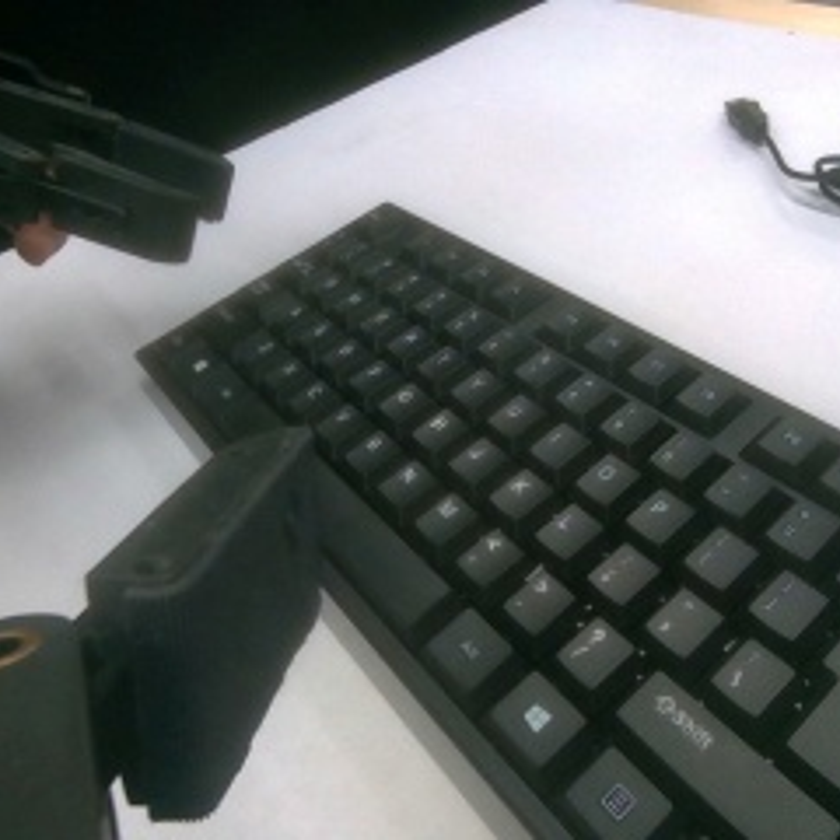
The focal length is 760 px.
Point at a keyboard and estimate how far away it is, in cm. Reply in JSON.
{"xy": [589, 502], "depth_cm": 20.3}
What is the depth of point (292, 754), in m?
0.189
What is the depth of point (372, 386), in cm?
25.2
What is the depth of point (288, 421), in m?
0.258
